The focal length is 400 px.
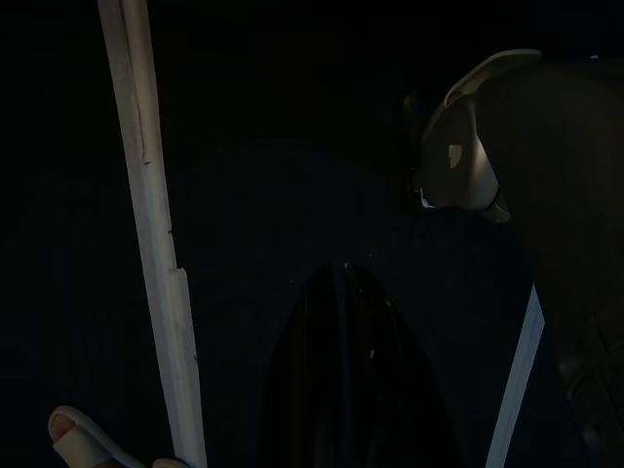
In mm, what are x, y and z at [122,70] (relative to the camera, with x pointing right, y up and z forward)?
(-270, 226, 551)

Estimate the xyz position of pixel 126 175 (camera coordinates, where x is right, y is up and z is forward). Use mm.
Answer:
(-291, 87, 607)

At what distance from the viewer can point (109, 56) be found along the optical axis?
1.792ft

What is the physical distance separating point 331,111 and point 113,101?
314 millimetres

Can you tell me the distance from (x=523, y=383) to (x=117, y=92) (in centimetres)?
81.3

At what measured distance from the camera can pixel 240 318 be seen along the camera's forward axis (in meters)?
0.695

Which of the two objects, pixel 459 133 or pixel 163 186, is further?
pixel 163 186

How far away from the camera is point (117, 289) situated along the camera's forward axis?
2.292 feet

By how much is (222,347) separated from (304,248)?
0.874 ft

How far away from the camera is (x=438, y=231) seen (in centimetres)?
60.0

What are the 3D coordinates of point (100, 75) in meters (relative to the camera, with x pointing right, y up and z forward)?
(-0.303, 0.222, 0.558)

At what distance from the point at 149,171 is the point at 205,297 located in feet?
0.765

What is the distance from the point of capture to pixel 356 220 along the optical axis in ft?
1.973

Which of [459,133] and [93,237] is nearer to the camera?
[459,133]

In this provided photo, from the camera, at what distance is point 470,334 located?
665 millimetres

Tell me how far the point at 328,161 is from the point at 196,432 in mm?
650

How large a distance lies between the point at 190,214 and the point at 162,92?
0.597 ft

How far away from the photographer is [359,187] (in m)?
0.584

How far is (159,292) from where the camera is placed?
0.690m

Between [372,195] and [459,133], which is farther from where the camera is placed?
[372,195]

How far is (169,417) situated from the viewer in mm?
829
